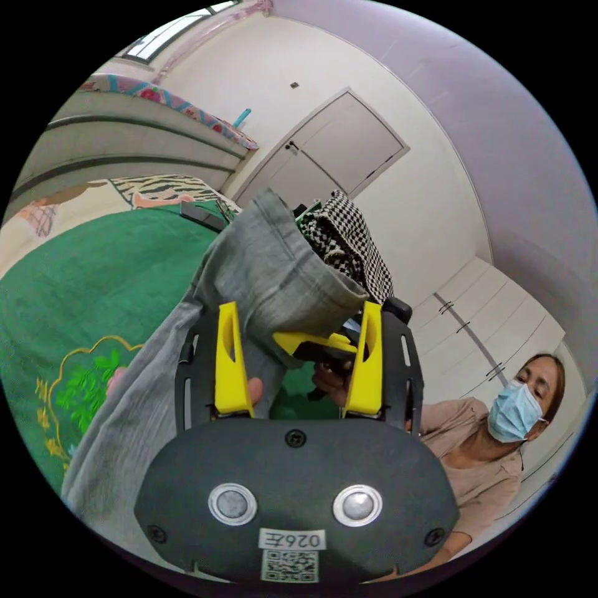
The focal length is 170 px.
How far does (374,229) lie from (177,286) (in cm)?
295.9

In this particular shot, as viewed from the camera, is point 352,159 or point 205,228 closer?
point 205,228

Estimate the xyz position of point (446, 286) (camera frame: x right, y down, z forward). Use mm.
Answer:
(3133, -391, 3001)

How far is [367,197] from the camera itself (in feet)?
7.725

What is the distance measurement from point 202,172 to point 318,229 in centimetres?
207.5

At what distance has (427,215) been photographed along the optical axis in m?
2.369

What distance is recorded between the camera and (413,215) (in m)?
2.410

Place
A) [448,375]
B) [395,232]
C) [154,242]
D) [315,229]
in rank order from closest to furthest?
1. [154,242]
2. [315,229]
3. [448,375]
4. [395,232]

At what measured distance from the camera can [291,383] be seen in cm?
45.0

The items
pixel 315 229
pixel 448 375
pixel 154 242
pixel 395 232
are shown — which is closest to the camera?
pixel 154 242

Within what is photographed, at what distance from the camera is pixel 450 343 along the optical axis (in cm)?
228.8

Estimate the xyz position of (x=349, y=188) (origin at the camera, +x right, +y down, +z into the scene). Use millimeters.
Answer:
(760, -1802, 2325)

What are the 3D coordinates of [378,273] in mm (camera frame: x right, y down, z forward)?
(341, -135, 723)

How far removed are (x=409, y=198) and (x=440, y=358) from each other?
8.840ft

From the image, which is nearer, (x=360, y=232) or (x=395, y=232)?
(x=360, y=232)

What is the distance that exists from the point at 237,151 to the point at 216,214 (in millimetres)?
2009

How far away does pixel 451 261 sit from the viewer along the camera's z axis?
107.74 inches

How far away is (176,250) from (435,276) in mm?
4063

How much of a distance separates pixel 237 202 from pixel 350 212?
251.1cm

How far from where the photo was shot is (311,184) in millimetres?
2308

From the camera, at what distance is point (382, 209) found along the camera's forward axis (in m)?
2.427

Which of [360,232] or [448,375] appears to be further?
[448,375]

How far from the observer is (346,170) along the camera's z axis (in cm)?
218.3
